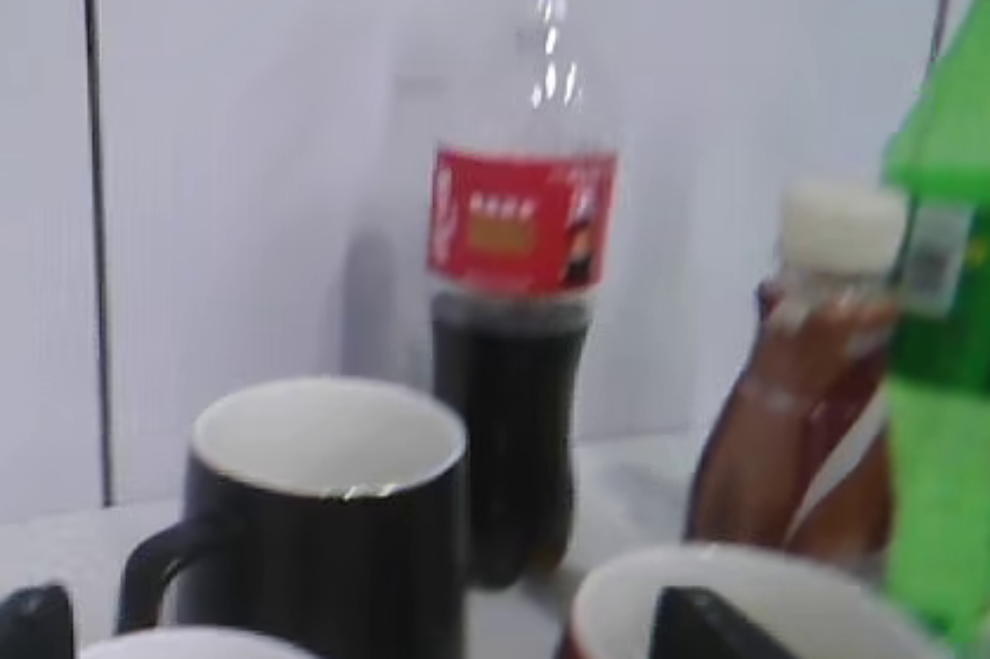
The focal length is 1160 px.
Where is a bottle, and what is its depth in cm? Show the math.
Location: (523, 183)
Edge pixels: (431, 226), (602, 247)
Apparent size = √((602 - 431)² + (247 - 226)²) = 172 px
True size ≈ 5.9 cm
Distance = focal length · true size / apparent size = 1160 · 5.9 / 172 = 39.8 cm
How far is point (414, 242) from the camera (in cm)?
49.8
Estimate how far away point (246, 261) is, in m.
0.474
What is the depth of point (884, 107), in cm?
56.2
